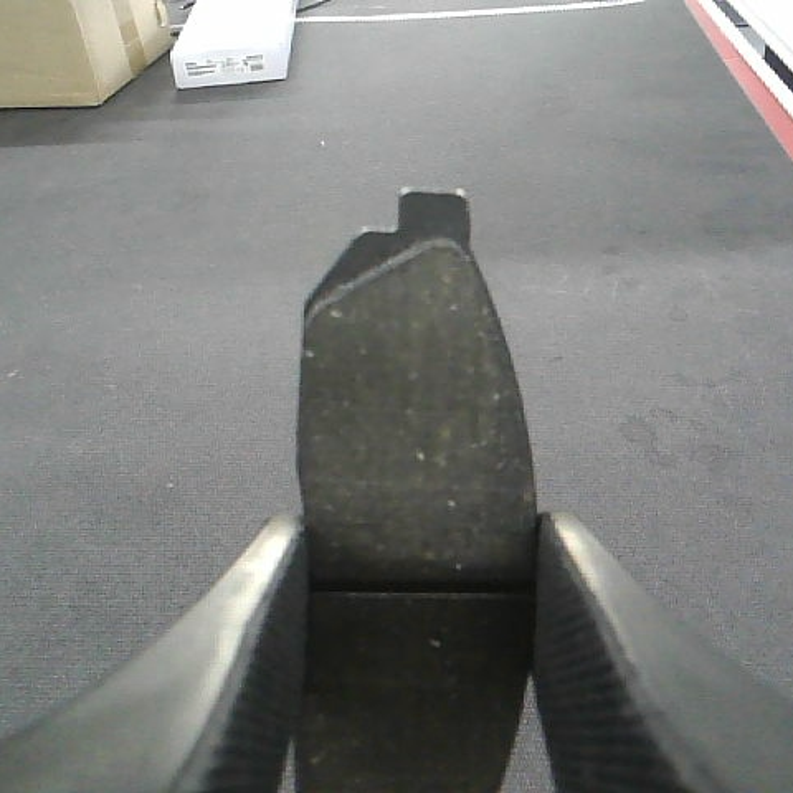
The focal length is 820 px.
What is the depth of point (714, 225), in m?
0.665
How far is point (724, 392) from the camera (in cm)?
50.1
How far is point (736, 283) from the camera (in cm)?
59.7
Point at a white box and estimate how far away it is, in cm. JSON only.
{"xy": [232, 42], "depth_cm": 102.6}
